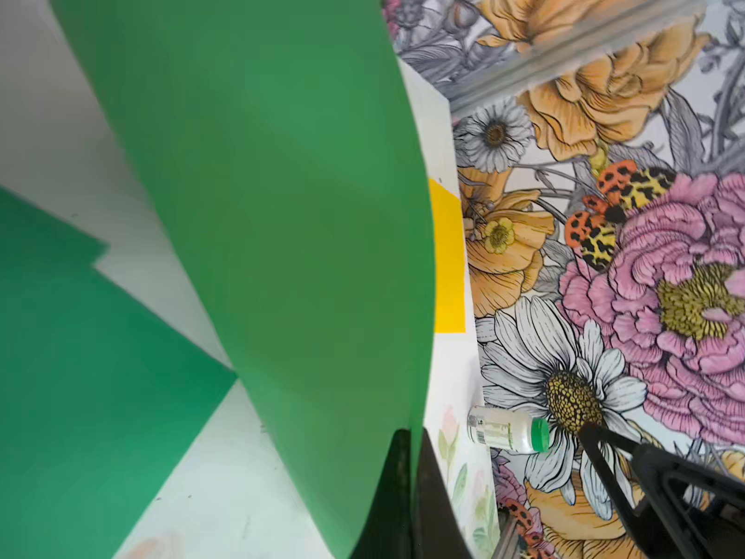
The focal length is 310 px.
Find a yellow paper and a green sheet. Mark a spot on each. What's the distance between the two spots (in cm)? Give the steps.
Yellow paper: at (443, 201), depth ≈ 48.8 cm
Green sheet: at (99, 394), depth ≈ 15.8 cm
Offset in the image plane ≈ 26.0 cm
Depth offset = 48.8 - 15.8 = 33.0 cm
Total distance = √(offset in the image plane² + depth offset²) = √(26.0² + 33.0²) = 42.0 cm
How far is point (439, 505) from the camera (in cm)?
6.6
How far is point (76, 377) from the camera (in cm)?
15.3
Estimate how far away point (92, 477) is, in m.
0.153
